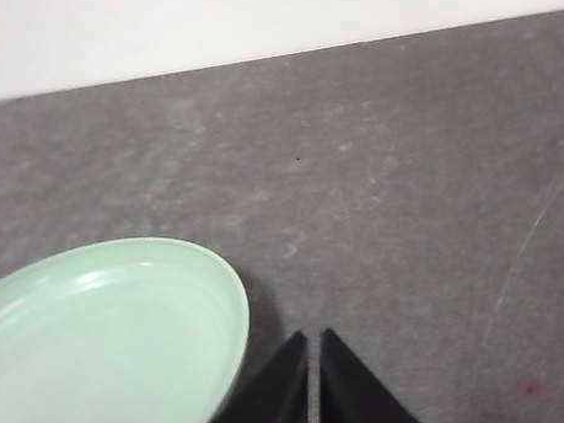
**how much further does the gripper need to advance to be level with the green plate at pixel column 69, row 371
I need it in cm. A rough figure will do. Use a full sentence.**
Moving straight along its axis, the tool tip reaches the level of the green plate at pixel column 69, row 371 after 14 centimeters.

**Report the horizontal and vertical correction that brings the gripper in line with the green plate at pixel column 69, row 371. I need it in cm. A rough figure will do. Use a full sentence.**
The horizontal and vertical correction to target the green plate at pixel column 69, row 371 is 13 centimeters to the left and 11 centimeters down.

